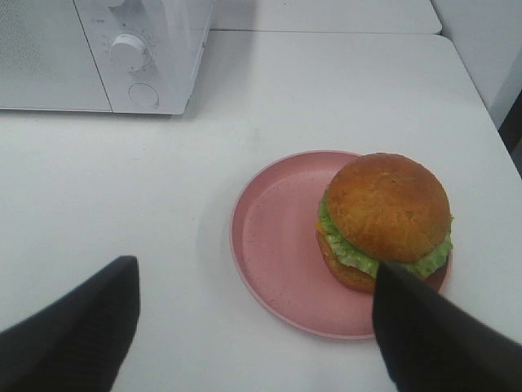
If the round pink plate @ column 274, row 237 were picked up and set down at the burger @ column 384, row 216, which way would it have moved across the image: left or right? Right
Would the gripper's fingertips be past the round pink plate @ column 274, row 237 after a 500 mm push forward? Yes
